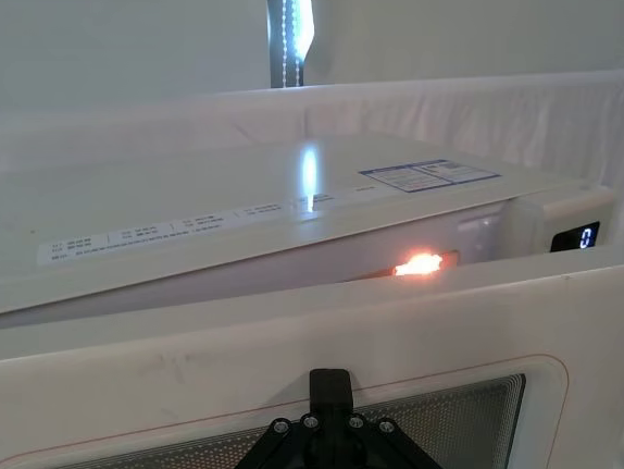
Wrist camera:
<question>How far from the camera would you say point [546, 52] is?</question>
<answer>About 1027 mm</answer>
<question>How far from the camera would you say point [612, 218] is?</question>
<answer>About 312 mm</answer>
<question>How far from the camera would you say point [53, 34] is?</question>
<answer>About 588 mm</answer>
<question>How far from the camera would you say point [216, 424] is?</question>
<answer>About 171 mm</answer>
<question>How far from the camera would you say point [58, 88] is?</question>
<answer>About 610 mm</answer>
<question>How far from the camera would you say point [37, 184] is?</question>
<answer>About 358 mm</answer>
